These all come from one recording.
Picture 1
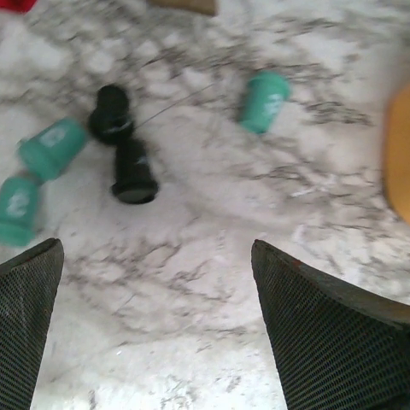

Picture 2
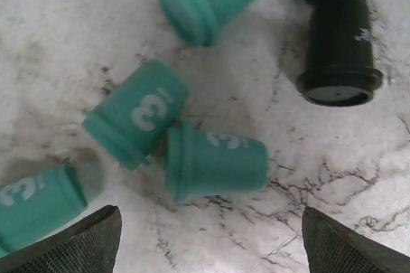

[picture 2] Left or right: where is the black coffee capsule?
Right
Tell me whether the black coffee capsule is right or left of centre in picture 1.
Left
